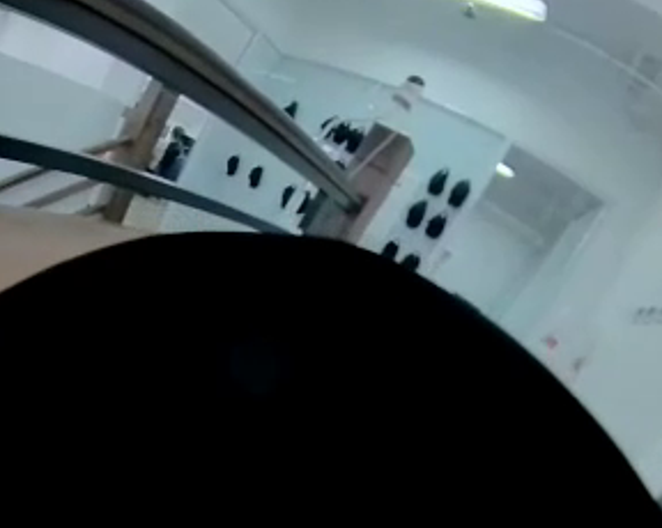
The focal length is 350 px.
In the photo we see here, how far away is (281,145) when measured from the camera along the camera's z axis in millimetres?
776

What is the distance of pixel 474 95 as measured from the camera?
3.066 m

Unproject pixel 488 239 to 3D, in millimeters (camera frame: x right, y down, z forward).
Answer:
(1912, -350, 4407)

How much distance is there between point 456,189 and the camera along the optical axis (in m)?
3.088

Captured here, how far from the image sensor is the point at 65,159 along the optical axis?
0.403 m

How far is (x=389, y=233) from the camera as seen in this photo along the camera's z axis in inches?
127.50

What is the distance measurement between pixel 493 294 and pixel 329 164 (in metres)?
3.992

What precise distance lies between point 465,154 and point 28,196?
3160 mm

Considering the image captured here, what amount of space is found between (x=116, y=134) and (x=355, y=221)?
1.515 meters

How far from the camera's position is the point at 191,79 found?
0.507m

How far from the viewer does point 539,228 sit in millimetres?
4217

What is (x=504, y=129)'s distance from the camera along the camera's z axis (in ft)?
9.857

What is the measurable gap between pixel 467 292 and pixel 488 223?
0.862 metres

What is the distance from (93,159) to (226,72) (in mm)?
254

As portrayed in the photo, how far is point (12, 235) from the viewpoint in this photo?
23.9cm

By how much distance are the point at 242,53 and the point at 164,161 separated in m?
1.428

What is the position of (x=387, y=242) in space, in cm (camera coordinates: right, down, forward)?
(49.7, -19.8, 324.7)

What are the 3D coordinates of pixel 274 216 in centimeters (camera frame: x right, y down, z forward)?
(-54.1, -48.2, 354.7)
